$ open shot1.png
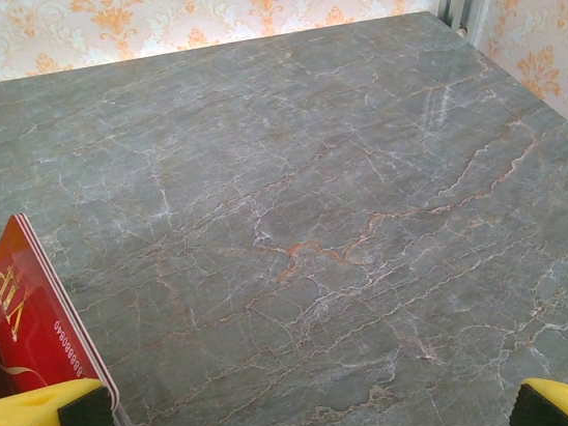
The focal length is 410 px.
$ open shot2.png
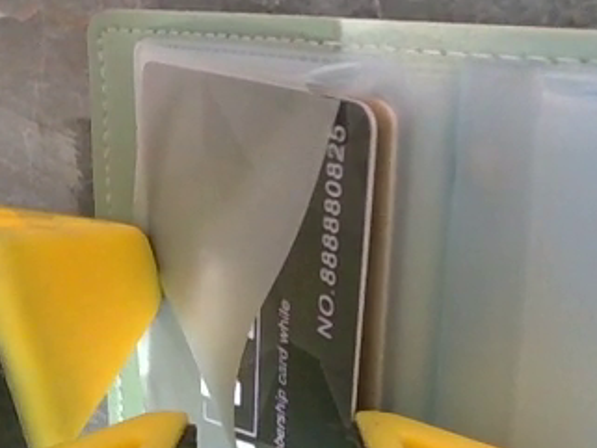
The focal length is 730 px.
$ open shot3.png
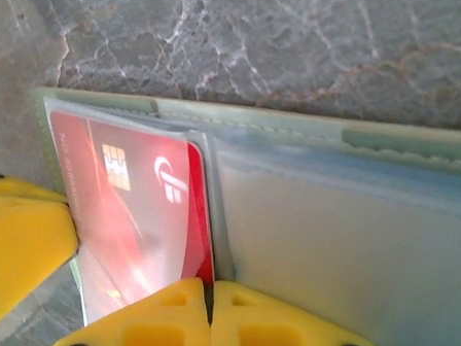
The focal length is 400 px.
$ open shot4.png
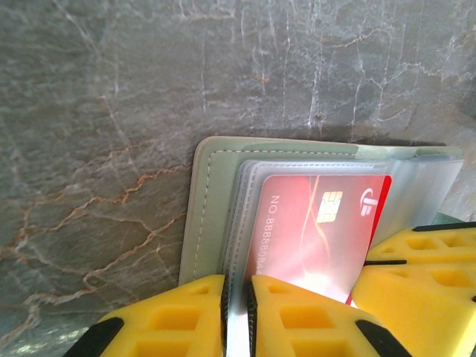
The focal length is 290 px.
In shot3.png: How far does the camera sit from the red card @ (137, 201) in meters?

0.103 metres

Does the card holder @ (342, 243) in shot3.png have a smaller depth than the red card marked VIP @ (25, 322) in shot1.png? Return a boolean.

true

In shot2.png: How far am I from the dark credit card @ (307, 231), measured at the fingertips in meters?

0.028 metres

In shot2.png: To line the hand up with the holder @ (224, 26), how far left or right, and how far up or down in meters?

left by 0.008 metres, up by 0.041 metres

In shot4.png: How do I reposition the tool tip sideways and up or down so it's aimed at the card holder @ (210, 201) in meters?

left by 0.008 metres, up by 0.031 metres

